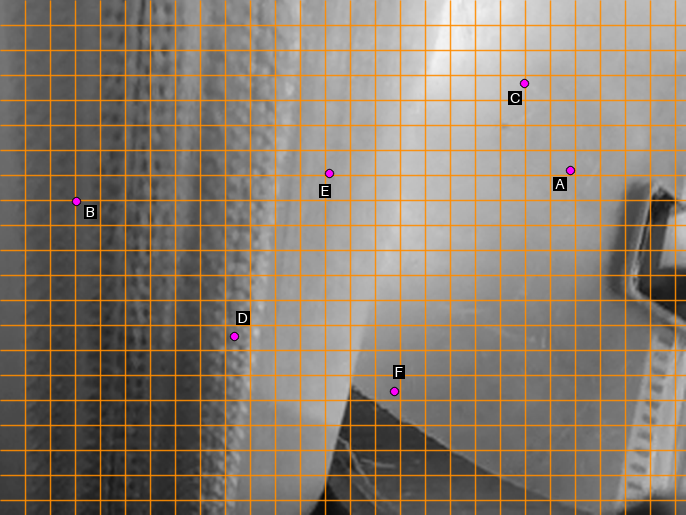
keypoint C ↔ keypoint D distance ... 50.5cm
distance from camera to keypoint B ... 5.9cm
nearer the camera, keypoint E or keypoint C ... keypoint E
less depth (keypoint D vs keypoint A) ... keypoint D
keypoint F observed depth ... 48.4cm
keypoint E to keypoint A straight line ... 53.7cm
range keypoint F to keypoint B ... 43.3cm
